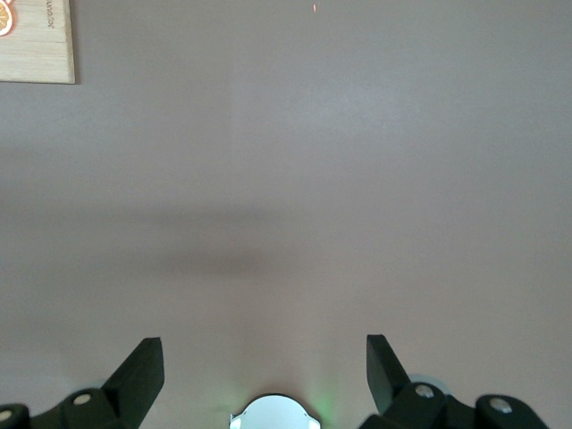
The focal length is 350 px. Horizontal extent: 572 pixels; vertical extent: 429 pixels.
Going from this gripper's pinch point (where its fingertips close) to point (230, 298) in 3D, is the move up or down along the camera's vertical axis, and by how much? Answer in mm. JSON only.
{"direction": "down", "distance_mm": 102}

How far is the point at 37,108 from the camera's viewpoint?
24.23 inches

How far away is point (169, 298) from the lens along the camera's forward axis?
68.4cm

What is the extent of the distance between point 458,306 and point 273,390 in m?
0.413

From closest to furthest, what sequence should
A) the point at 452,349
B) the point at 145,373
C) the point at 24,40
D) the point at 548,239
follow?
the point at 145,373 → the point at 24,40 → the point at 548,239 → the point at 452,349

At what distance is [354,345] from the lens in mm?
697

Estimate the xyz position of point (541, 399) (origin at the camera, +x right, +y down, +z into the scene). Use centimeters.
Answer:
(52.5, 38.2, 71.3)

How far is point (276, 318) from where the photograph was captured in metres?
0.688

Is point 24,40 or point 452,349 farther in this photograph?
point 452,349

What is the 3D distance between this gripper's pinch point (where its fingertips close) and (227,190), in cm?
49.7

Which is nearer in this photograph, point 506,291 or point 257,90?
point 257,90

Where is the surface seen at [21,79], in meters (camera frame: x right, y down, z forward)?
(-0.470, -0.242, 0.605)

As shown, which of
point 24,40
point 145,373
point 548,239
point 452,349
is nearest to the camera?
point 145,373

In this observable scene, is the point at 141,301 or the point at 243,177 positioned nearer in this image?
the point at 243,177

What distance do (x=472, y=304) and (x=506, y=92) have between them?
1.300ft

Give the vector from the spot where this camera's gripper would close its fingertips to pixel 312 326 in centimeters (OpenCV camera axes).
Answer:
(5.9, 16.2, 52.6)

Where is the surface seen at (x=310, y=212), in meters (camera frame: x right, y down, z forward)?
(0.041, -0.007, 0.644)

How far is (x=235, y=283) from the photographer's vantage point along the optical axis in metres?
0.675

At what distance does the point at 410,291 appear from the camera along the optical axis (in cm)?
67.2

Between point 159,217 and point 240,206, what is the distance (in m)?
0.156

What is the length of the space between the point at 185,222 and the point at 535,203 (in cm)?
65.2

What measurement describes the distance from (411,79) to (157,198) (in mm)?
502

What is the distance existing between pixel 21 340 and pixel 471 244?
92.3 centimetres

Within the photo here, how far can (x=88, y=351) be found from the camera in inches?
28.04

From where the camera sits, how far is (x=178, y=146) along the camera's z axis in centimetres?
62.4

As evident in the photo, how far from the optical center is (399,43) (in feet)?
1.912

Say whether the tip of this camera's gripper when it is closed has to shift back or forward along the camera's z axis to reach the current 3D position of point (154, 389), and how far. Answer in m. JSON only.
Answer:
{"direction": "back", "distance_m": 0.023}
